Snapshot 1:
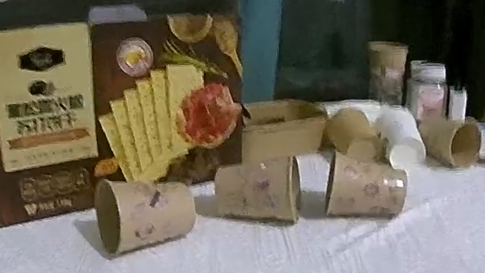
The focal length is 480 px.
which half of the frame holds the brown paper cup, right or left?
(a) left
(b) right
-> a
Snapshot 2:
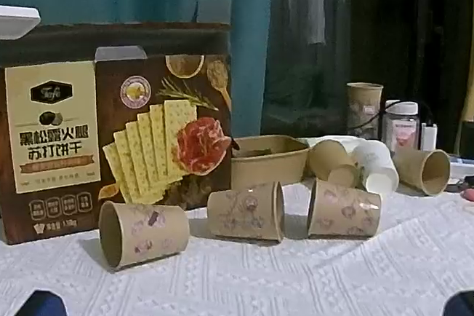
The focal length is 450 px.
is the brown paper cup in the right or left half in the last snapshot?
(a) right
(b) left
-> b
